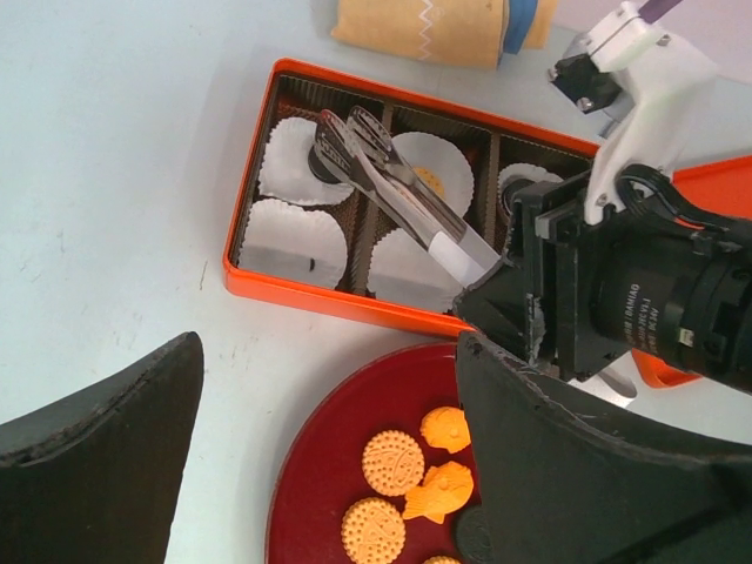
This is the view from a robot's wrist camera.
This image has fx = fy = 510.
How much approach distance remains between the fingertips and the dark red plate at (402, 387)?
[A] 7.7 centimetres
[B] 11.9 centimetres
B
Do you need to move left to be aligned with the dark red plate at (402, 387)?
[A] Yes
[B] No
B
